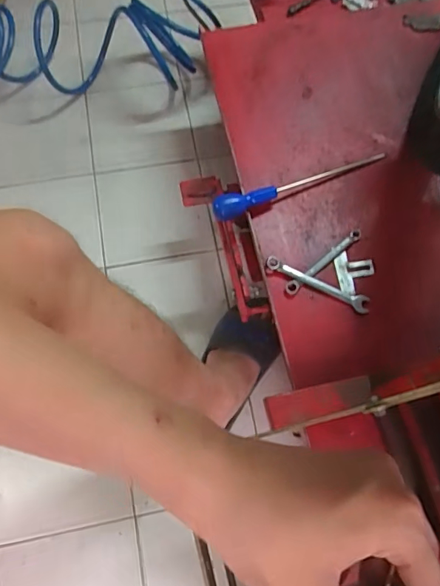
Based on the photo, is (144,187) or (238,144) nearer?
(238,144)

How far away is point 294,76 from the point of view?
2.382 feet

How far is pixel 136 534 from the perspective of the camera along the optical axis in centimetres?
68.4

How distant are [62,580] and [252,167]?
64.5 centimetres

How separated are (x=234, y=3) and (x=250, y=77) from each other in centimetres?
36.5

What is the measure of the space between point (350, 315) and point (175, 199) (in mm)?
401

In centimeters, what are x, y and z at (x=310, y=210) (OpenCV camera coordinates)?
(12.8, -11.7, 66.3)

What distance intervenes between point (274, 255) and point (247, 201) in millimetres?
84

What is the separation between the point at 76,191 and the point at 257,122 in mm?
358

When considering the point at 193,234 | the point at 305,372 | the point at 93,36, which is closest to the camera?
the point at 305,372

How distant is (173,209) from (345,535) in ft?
2.321

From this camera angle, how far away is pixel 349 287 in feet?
2.046

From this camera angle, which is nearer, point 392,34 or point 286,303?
point 286,303

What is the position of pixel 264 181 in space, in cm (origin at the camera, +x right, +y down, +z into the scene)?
(6.5, -16.4, 68.3)

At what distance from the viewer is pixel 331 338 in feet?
1.999

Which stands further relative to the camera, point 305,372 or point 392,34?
point 392,34

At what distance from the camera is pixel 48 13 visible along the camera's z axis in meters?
0.851

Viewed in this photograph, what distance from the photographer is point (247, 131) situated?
0.705 meters

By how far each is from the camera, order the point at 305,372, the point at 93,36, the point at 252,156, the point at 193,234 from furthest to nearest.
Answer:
the point at 93,36, the point at 193,234, the point at 252,156, the point at 305,372

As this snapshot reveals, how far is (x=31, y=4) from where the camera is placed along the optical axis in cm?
103.2

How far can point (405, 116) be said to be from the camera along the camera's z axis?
27.45 inches

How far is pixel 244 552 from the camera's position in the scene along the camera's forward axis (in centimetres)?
19.6

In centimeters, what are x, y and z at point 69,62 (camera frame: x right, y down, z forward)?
(-35.5, -54.5, 109.7)
